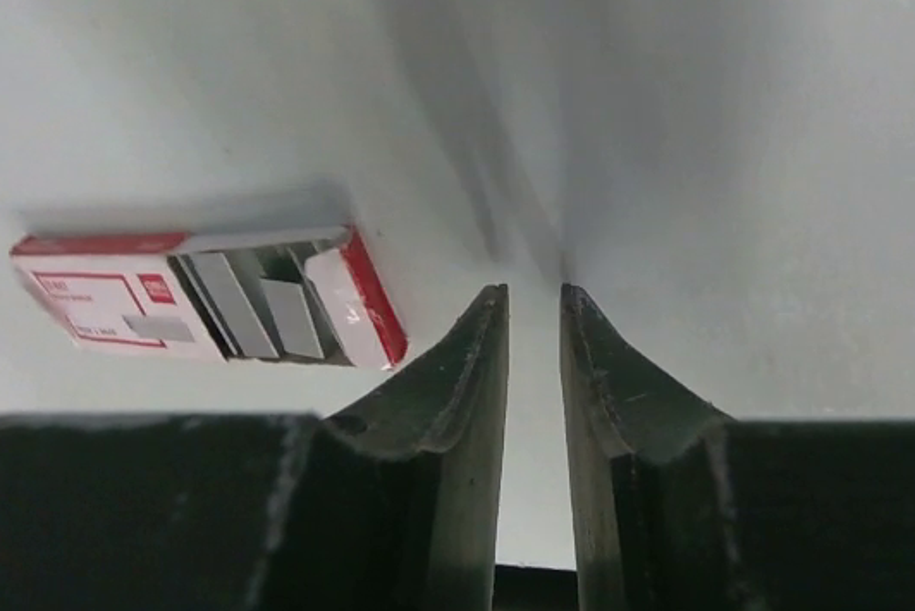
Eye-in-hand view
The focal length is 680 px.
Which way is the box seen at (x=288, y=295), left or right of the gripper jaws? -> left
